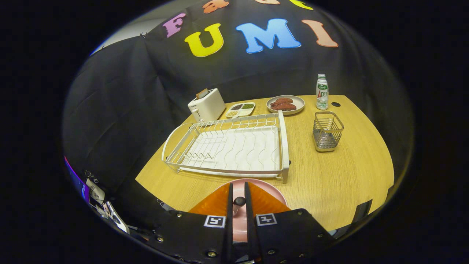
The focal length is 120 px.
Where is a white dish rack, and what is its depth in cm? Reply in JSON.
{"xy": [283, 146], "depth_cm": 22.0}
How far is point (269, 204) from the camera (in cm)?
9.0
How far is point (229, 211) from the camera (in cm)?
8.3
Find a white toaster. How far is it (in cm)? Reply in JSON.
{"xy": [206, 105], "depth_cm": 55.7}
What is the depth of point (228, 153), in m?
0.404
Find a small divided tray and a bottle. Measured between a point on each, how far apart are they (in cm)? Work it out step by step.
Small divided tray: at (240, 109), depth ≈ 64.2 cm
Bottle: at (322, 91), depth ≈ 38.9 cm
Gap in the image plane ≈ 35.3 cm
Depth gap = 64.2 - 38.9 = 25.3 cm
Distance = √(gap in the image plane² + depth gap²) = √(35.3² + 25.3²) = 43.4 cm
